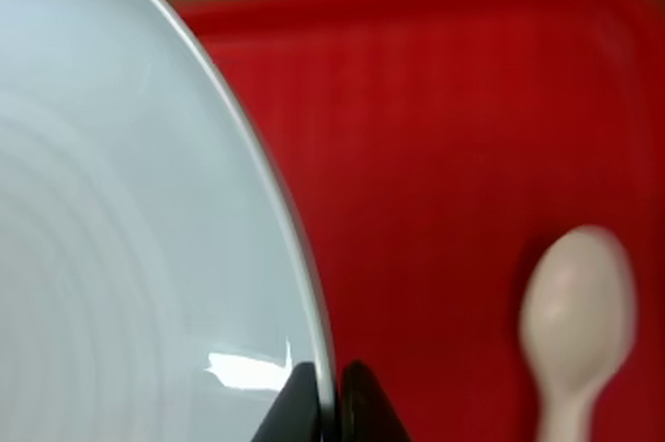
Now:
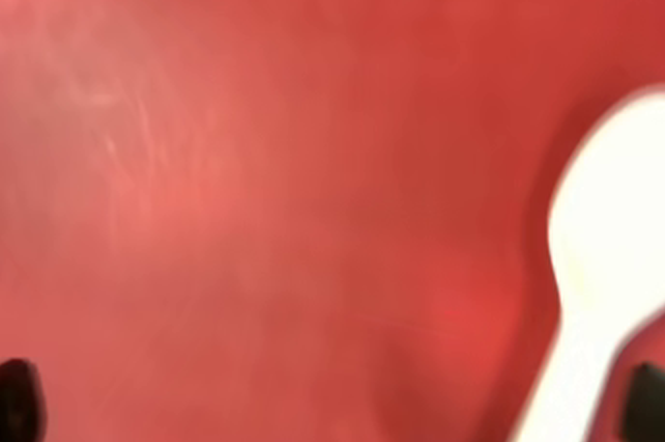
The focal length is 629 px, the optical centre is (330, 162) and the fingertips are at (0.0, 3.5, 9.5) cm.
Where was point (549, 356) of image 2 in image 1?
[540, 420]
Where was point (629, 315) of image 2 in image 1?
[588, 384]
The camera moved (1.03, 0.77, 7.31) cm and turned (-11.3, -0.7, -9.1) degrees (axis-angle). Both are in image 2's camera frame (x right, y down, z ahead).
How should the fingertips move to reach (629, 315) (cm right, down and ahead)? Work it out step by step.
Same point in image 1: (588, 384)
Lens distortion: small
Without the rotation = (588, 384) rotated by (11.3, 0.7, 9.1) degrees = (556, 289)
Parallax in x = 556 - 629 = -73 px
Pixels from centre = 556 - 330 = 226 px
Depth = (focal length × move right - pixels from centre × move ahead) / parallax = (629 × 1.03 - 226 × 7.31) / (-73) = (647.87 - 1652.06) / (-73) = -1004.19 / (-73) = 13.8 cm
Right of the camera = (x - centre x) × depth / focal length = (629 - 330) × 13.8 / 629 = 6.6 cm
Down from the camera = (y - centre y) × depth / focal length = (315 - 162) × 13.8 / 629 = 3.4 cm
Offset = (right, down, depth) - fingertips = (6.6, 3.4, 13.8) - (0.0, 3.5, 9.5) = (6.6, -0.1, 4.3) cm
Between the fingers? no
